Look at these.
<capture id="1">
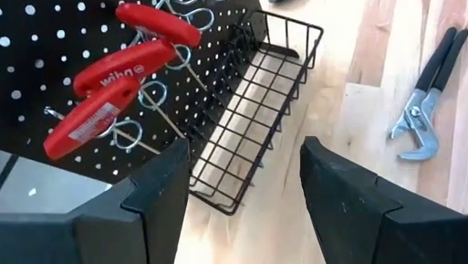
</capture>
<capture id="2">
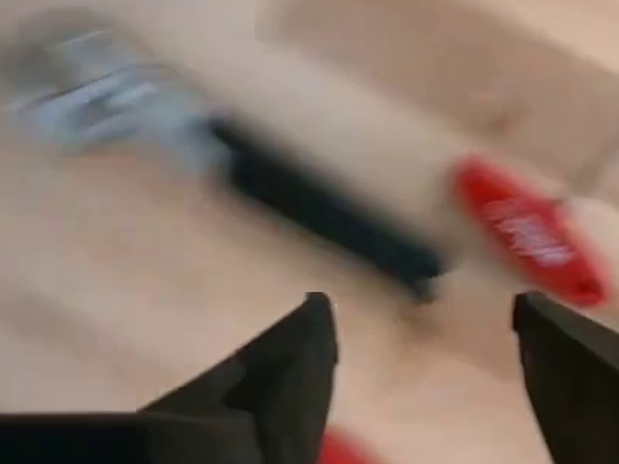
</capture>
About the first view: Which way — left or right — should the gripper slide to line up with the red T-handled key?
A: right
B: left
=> B
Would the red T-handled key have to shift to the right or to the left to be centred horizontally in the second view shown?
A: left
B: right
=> A
